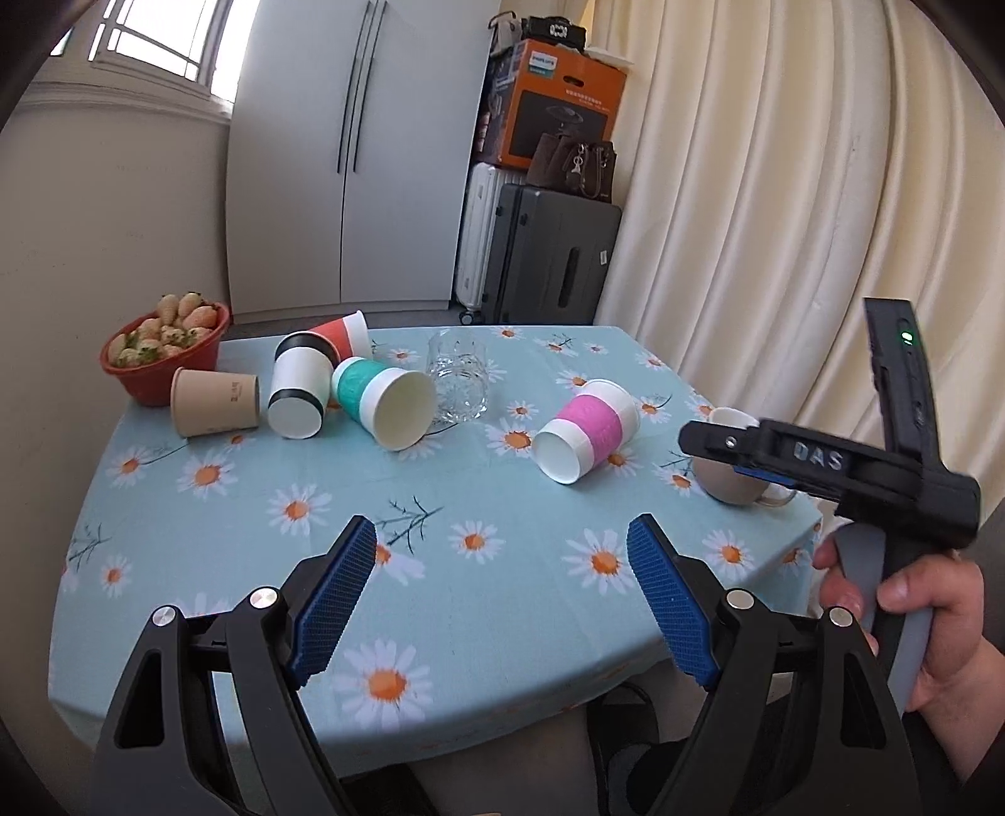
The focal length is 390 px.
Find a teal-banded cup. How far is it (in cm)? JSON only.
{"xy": [389, 400], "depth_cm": 31.2}
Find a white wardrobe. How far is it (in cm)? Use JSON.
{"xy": [357, 103], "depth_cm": 101.4}
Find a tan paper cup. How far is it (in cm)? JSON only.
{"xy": [207, 400], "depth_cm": 27.6}
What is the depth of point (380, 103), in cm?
104.8
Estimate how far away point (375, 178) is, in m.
1.25
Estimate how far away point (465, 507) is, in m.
0.30
